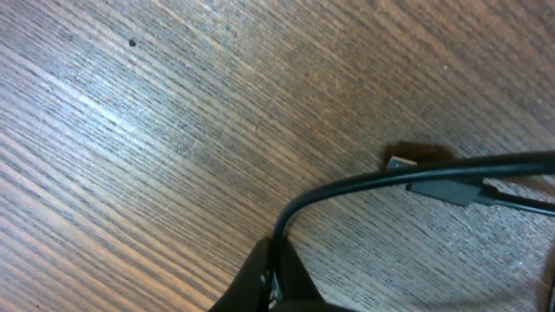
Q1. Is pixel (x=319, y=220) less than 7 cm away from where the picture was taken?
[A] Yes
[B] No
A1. B

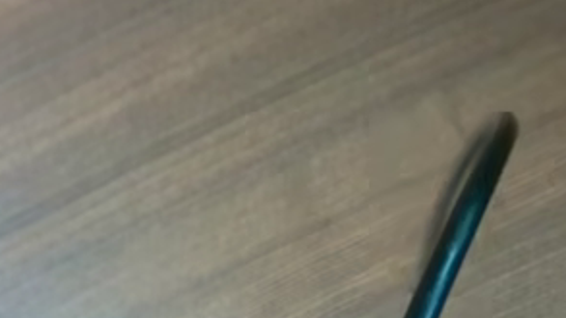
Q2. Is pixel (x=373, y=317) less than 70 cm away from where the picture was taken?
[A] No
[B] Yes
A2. B

